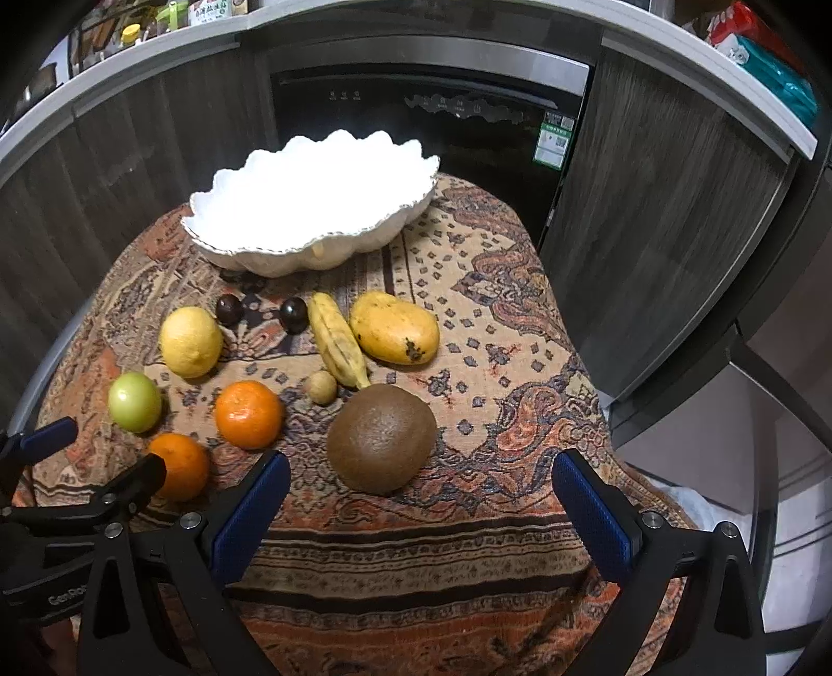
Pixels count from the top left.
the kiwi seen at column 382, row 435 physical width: 0.05 m
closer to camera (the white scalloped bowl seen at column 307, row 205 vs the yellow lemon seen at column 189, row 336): the yellow lemon
